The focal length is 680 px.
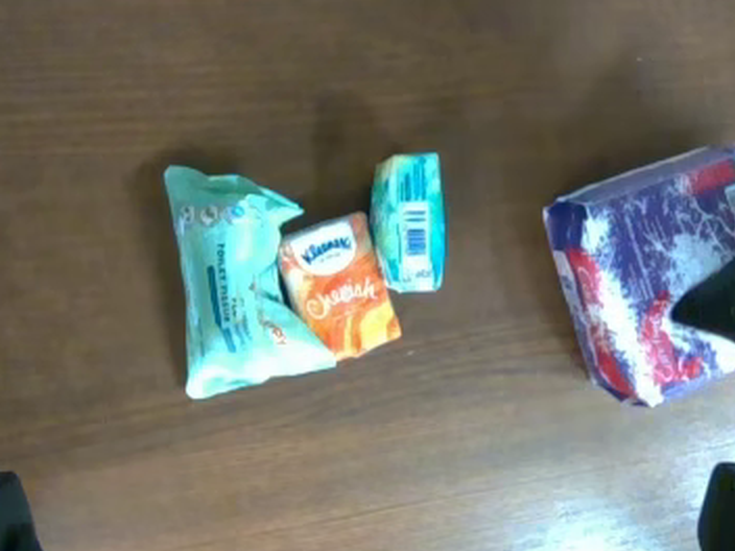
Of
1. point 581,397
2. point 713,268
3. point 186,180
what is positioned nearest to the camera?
point 186,180

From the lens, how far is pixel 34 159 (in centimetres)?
37.0

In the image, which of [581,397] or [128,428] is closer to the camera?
[128,428]

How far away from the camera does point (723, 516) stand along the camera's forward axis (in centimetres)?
9.0

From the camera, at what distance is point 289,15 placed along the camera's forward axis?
395 mm

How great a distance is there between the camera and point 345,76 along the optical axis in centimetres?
40.3

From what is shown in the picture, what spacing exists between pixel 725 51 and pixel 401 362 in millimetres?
305

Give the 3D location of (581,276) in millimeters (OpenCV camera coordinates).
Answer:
(122, 0, 386)

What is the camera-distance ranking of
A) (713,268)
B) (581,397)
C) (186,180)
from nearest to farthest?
1. (186,180)
2. (713,268)
3. (581,397)

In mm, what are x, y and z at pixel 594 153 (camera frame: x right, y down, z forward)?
(147, -79, 437)

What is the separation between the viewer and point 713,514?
0.09 m

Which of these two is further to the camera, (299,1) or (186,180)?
(299,1)

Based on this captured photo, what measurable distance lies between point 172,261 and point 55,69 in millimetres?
123

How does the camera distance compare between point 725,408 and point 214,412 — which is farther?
point 725,408

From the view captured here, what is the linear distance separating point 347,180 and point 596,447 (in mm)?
239

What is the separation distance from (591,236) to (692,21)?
19.3 centimetres

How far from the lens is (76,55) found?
373 mm

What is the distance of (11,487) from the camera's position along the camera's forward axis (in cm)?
9.2

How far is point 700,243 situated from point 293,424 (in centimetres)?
26.1

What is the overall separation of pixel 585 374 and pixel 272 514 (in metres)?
0.22

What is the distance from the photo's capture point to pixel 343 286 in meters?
0.38

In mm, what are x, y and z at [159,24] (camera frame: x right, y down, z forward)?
(-117, -142, 381)

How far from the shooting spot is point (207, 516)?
397 millimetres
